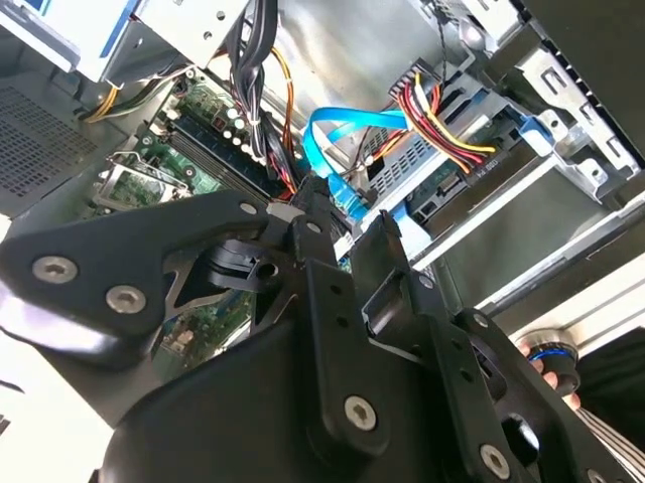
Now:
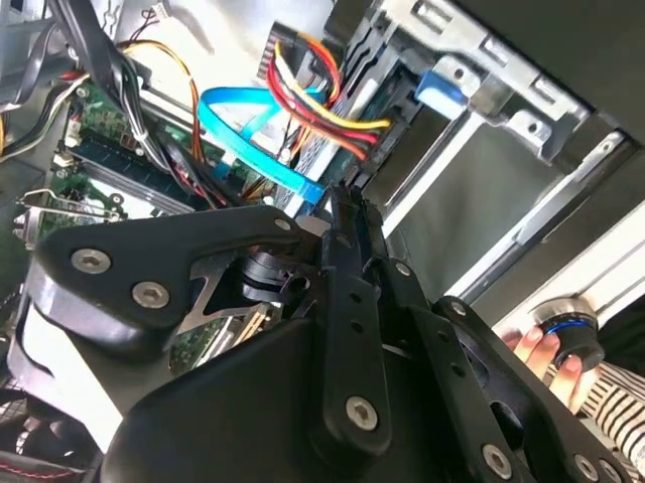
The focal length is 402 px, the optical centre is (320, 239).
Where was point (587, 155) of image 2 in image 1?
[632, 199]
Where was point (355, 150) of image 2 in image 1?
[462, 165]
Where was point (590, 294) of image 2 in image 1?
[576, 328]
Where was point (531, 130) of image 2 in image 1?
[594, 174]
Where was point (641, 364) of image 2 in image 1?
[601, 408]
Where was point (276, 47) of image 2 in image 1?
[417, 76]
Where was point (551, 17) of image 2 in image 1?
[636, 98]
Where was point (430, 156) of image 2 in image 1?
[513, 180]
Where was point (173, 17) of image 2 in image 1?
[283, 28]
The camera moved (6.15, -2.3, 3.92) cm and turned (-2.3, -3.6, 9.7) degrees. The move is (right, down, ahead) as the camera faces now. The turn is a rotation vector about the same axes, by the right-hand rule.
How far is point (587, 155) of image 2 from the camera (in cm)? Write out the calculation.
In image 1: (632, 199)
Lens distortion: small
Corrected for the turn = (632, 199) rotated by (2.3, 3.6, -9.7) degrees = (664, 123)
Parallax in x = 664 - 587 = 77 px
Pixels from centre = 664 - 320 = 344 px
Depth = (focal length * move right - pixels from centre * move ahead) / parallax = (402 * 6.15 - 344 * 3.92) / 77 = (2472.3 - 1348.48) / 77 = 1123.82 / 77 = 14.6 cm
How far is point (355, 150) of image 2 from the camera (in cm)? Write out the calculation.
In image 1: (462, 165)
Lens distortion: small
Corrected for the turn = (462, 165) rotated by (2.3, 3.6, -9.7) degrees = (476, 120)
Parallax in x = 476 - 355 = 121 px
Pixels from centre = 476 - 320 = 156 px
Depth = (focal length * move right - pixels from centre * move ahead) / parallax = (402 * 6.15 - 156 * 3.92) / 121 = (2472.3 - 611.52) / 121 = 1860.78 / 121 = 15.4 cm
